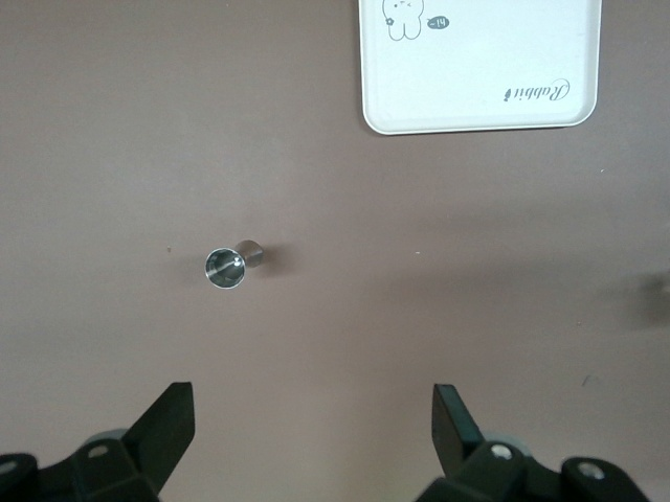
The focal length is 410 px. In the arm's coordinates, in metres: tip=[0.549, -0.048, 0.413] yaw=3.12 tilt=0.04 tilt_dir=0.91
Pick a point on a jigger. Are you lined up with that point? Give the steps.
Jigger: at (226, 266)
Spot straight below the gripper: (337, 264)
Offset right in the image: about -0.128 m
Offset up in the image: about 0.015 m
Image right, in the arm's axes = (cos(yaw), sin(yaw)) = (cos(3.12), sin(3.12)) = (-1.000, 0.022)
Image up, in the arm's axes = (-sin(yaw), cos(yaw)) = (-0.022, -1.000)
Move = offset right * image right + offset up * image up = -0.128 * (-1.000, 0.022) + 0.015 * (-0.022, -1.000) = (0.128, -0.018) m
New position = tip + move = (0.549, -0.048) + (0.128, -0.018) = (0.677, -0.066) m
Distance to move = sqrt(0.128^2 + (-0.018)^2) = 0.129 m
Lined up (within 0.02 m)? 0.129 >= 0.02, so no
